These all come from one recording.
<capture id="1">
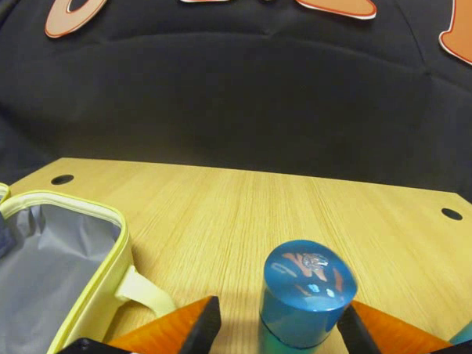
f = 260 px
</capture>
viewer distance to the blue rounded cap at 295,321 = 79 millimeters
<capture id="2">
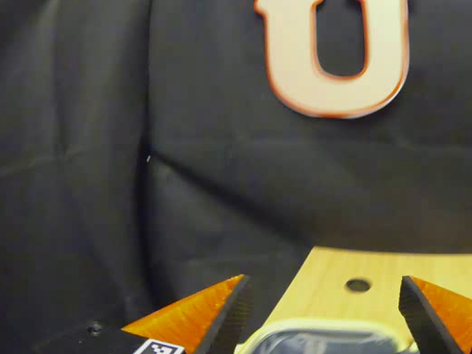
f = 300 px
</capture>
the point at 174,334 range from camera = 96 millimeters
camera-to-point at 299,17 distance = 491 millimeters
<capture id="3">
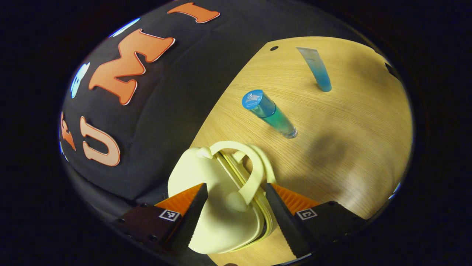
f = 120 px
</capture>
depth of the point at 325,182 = 166 millimeters
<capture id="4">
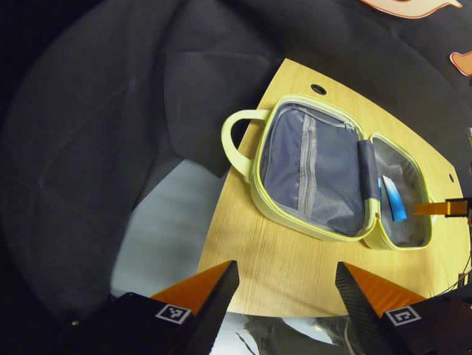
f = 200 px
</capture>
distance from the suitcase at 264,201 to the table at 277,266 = 127 millimeters
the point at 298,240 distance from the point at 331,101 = 529 millimeters
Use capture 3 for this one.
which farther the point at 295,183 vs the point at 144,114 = The point at 144,114
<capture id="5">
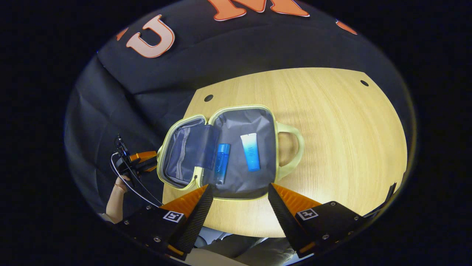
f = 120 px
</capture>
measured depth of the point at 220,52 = 390 millimeters
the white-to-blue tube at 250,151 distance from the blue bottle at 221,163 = 90 millimeters
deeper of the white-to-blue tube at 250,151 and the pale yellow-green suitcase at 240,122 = The pale yellow-green suitcase
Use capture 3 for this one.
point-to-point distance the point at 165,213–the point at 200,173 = 141 millimeters
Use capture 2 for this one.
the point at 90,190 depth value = 655 millimeters
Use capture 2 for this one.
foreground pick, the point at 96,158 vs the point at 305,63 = The point at 305,63
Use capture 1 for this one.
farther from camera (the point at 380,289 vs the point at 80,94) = The point at 80,94
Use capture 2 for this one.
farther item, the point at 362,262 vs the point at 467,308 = The point at 362,262
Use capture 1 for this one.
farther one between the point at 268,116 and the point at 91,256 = The point at 268,116
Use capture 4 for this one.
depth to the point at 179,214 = 1063 millimeters
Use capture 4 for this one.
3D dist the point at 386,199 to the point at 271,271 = 345 millimeters
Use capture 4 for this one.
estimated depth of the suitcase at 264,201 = 268 millimeters
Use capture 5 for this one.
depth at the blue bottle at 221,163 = 339 millimeters
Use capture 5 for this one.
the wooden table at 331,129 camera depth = 285 millimeters
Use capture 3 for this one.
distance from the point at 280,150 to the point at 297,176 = 84 millimeters
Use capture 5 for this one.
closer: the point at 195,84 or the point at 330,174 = The point at 330,174
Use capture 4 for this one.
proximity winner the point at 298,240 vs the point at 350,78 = The point at 298,240
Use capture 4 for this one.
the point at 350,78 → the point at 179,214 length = 1097 millimeters
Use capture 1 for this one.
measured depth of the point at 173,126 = 538 millimeters
